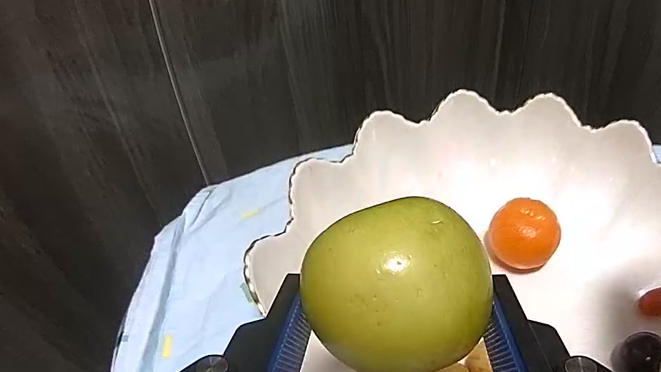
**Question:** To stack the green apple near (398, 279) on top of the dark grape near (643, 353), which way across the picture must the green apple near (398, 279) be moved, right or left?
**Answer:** Right.

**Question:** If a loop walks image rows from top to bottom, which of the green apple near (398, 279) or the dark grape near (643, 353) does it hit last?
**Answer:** The dark grape.

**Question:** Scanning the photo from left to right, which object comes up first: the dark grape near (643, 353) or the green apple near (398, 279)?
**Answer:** The green apple.

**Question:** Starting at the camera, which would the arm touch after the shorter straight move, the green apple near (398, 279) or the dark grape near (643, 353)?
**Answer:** The green apple.

